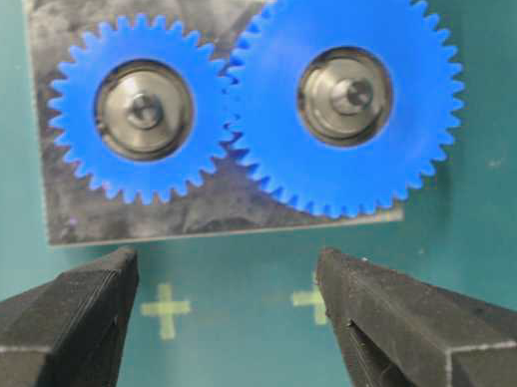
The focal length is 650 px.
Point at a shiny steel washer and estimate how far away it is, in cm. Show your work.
Pixel: (143, 100)
Opposite edges: (144, 61), (144, 161)
Apparent span = 161 - 61 = 100 px
Real span ≈ 3.4 cm
Depth = focal length * real span / apparent span = 650 * 3.4 / 100 = 22.1 cm
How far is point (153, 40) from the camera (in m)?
0.22
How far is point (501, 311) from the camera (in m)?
0.10
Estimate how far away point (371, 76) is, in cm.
22.4
